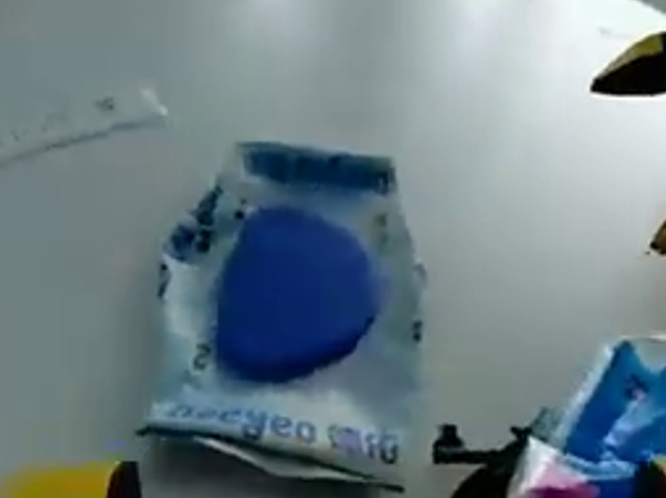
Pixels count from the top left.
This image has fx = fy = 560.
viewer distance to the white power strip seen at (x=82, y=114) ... 371 mm
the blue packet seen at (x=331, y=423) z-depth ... 210 mm
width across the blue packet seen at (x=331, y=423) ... 127 mm
